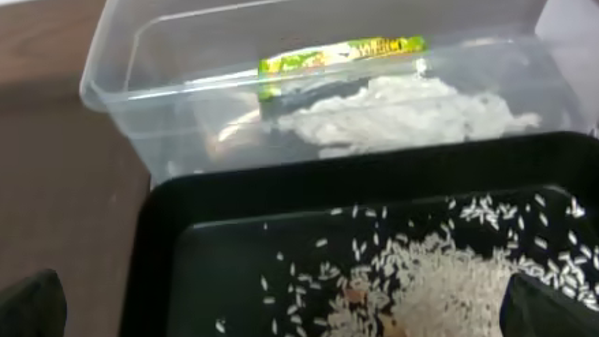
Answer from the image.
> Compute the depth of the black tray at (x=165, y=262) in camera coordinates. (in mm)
266 millimetres
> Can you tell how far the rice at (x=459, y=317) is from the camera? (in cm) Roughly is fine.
24 centimetres
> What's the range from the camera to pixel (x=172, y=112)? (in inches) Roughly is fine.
9 inches
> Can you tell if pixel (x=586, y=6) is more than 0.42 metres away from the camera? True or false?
false
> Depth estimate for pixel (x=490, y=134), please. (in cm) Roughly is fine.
28 centimetres
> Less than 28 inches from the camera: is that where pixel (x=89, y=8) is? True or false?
true
